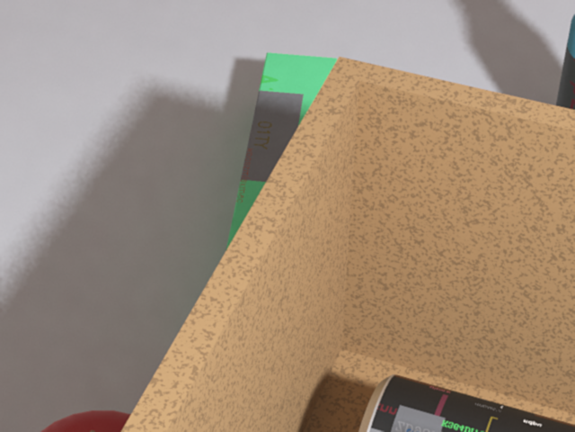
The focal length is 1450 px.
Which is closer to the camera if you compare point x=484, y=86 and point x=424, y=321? point x=424, y=321
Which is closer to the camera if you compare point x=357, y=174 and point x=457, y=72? point x=357, y=174
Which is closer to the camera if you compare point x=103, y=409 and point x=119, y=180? point x=103, y=409
